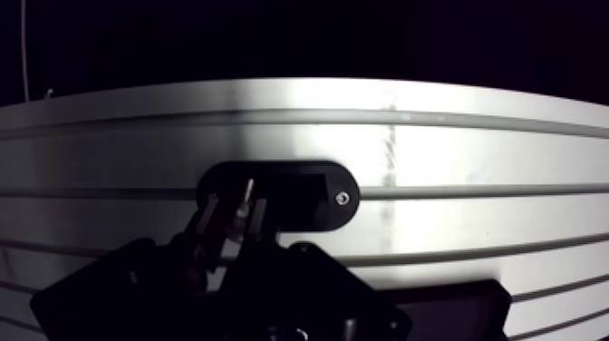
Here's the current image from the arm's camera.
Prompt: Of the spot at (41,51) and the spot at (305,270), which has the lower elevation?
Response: spot at (41,51)

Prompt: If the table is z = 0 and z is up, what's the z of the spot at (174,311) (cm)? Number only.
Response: 14

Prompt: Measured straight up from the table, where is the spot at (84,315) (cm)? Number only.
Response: 14

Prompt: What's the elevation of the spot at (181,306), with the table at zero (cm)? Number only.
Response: 14

